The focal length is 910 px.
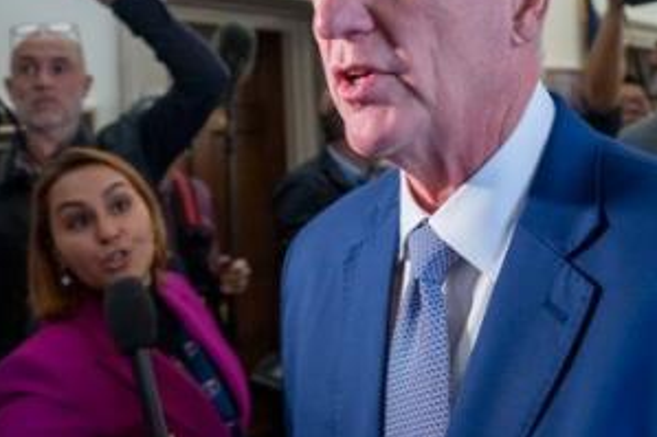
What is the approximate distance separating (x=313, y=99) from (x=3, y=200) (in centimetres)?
187

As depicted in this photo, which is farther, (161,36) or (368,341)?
(161,36)

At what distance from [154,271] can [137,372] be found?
0.49 meters

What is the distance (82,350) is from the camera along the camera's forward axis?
1657 millimetres

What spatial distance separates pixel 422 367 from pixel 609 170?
0.25 m

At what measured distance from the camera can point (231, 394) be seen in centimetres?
187

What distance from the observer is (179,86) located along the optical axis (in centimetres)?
235

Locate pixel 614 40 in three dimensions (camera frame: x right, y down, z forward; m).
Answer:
(0.72, -0.45, 2.20)

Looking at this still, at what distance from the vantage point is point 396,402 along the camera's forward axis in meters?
0.85

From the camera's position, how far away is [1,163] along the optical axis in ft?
7.33

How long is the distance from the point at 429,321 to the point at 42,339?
102 centimetres

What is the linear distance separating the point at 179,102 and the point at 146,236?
609mm

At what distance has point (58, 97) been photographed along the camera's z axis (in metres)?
2.31

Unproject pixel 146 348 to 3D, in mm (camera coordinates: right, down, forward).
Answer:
(-272, 195, 1434)

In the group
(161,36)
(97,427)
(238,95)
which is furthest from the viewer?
(238,95)

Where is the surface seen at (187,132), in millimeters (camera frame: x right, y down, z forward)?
(-357, -222, 2379)

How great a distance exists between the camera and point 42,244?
5.96ft

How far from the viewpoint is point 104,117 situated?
9.44 ft

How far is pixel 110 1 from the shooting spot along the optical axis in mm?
2312

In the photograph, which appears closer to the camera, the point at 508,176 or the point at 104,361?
the point at 508,176

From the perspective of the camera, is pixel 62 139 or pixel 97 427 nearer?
pixel 97 427

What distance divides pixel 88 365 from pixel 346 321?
2.68 feet

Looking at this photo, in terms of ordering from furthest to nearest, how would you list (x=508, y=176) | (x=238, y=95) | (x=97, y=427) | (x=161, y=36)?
(x=238, y=95)
(x=161, y=36)
(x=97, y=427)
(x=508, y=176)
